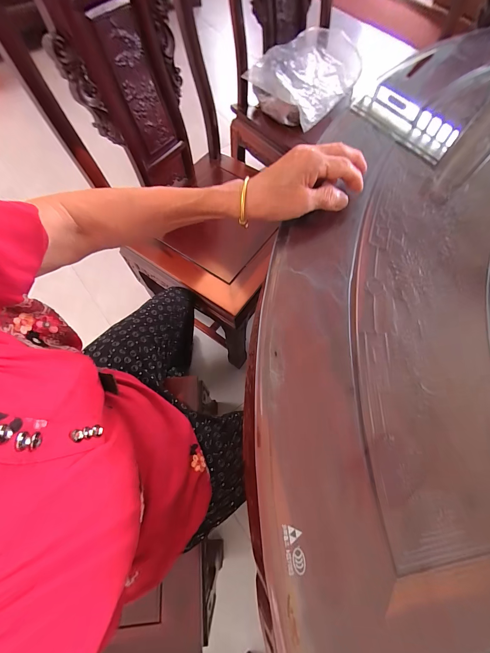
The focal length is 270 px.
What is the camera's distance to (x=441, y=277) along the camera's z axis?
11.62 inches

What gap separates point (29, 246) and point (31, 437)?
17.8cm

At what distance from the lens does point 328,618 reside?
18.4 centimetres

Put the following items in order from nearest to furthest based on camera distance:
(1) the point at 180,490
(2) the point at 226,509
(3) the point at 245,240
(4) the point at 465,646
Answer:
(4) the point at 465,646
(1) the point at 180,490
(2) the point at 226,509
(3) the point at 245,240

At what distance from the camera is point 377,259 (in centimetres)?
30.2

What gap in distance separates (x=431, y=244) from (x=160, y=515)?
465 millimetres

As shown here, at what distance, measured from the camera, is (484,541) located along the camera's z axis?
0.203 metres

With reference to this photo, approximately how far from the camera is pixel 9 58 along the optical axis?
0.421 metres

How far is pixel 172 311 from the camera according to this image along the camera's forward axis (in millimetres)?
632

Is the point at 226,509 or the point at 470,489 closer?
the point at 470,489

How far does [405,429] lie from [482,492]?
6.9cm

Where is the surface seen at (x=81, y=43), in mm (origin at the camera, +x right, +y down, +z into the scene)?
(-297, -513, 487)

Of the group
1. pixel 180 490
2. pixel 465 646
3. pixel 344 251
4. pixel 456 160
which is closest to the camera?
pixel 465 646

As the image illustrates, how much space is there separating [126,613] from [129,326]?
483 millimetres

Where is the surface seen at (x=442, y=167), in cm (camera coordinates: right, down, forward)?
(42.6, -34.4, 58.1)

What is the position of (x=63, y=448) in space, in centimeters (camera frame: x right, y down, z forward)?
(-14.8, 9.9, 21.9)

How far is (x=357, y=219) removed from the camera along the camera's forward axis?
321 millimetres

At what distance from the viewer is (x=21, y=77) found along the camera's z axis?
44.3 cm

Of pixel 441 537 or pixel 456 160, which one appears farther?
pixel 456 160

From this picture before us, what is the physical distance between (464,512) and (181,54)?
97.9 cm

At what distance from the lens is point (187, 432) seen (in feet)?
1.418

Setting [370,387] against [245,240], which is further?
[245,240]

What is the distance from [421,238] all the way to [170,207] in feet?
0.968
